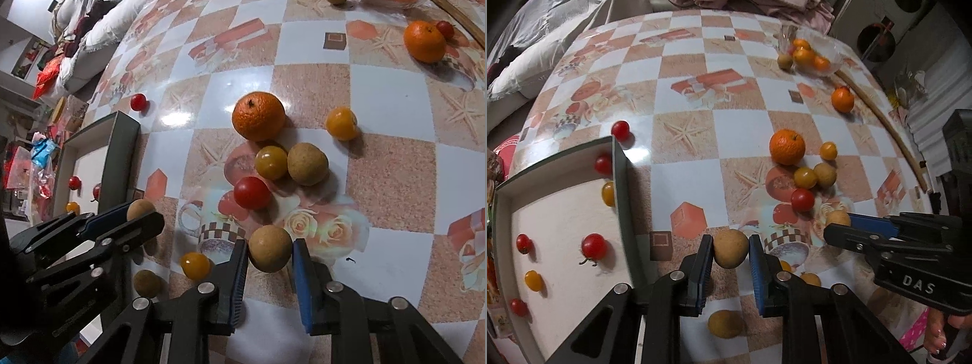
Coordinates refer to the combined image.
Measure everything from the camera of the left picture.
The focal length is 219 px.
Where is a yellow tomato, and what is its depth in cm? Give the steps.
Pixel: (271, 162)
Opposite edges: (271, 145), (271, 181)
Apparent size = 181 - 145 = 36 px
Actual size ≈ 2.3 cm
Depth = focal length * actual size / apparent size = 219 * 2.3 / 36 = 14.0 cm
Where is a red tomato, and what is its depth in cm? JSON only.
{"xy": [137, 101], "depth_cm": 20.6}
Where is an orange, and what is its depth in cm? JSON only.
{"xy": [424, 41], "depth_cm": 10.4}
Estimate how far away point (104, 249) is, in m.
0.094
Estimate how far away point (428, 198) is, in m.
0.116
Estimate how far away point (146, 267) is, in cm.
17.9
